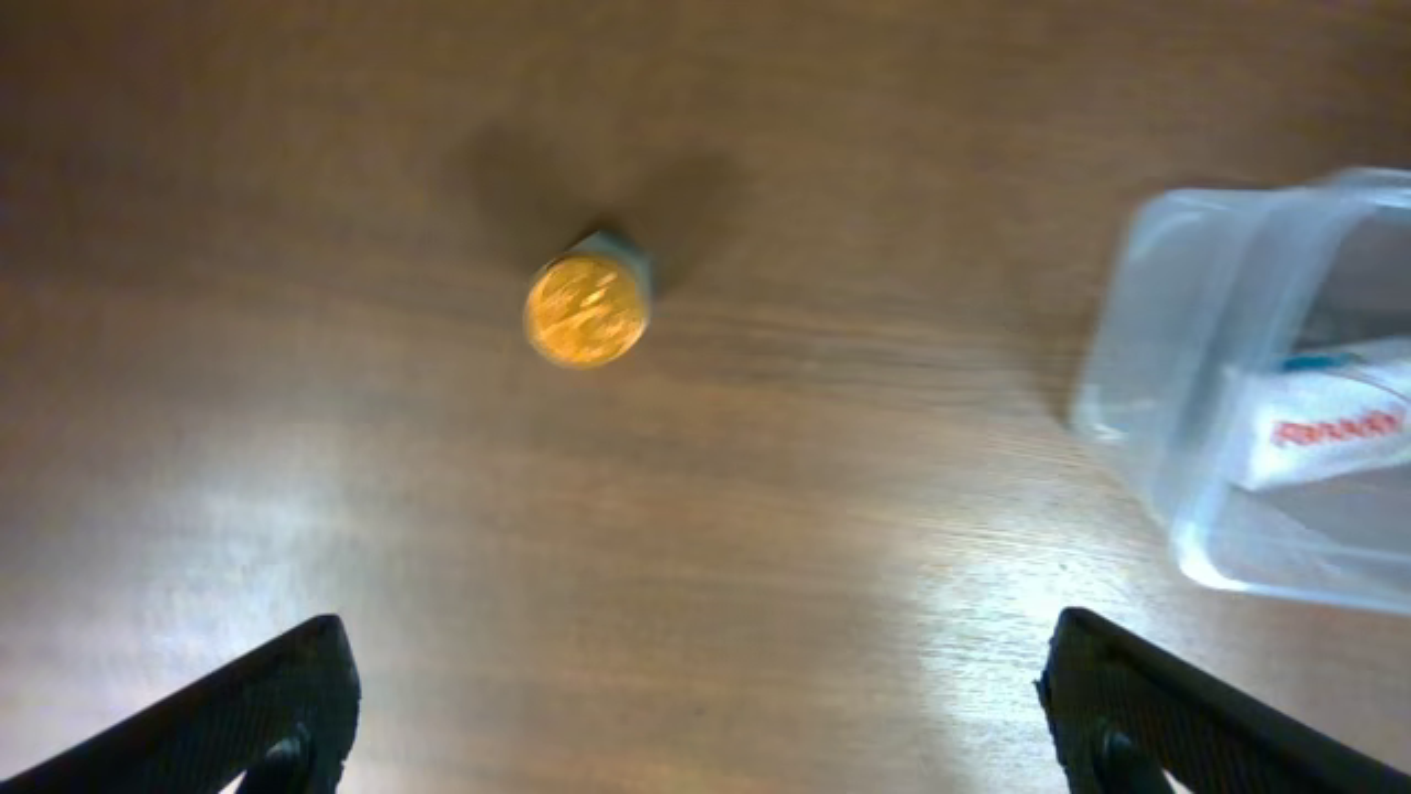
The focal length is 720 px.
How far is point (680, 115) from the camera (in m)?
0.275
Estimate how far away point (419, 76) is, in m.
0.268
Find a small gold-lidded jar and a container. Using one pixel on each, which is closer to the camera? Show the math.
Small gold-lidded jar: at (589, 294), depth ≈ 24.3 cm
Container: at (1262, 276), depth ≈ 20.5 cm
Depths: 20.5 < 24.3
Answer: container
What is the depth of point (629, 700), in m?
0.365
